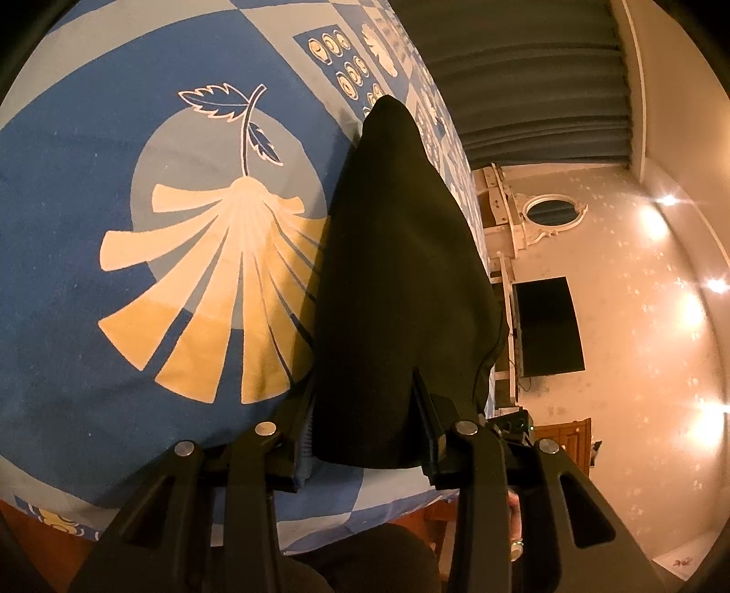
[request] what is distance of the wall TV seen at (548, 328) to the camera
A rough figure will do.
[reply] ~187 cm
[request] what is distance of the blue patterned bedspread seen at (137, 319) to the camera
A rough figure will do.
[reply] ~6 cm
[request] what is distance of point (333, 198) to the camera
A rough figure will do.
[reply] ~16 cm
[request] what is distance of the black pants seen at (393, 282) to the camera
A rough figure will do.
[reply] ~12 cm
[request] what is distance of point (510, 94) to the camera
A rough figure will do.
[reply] ~208 cm
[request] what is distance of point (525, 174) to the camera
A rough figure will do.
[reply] ~293 cm
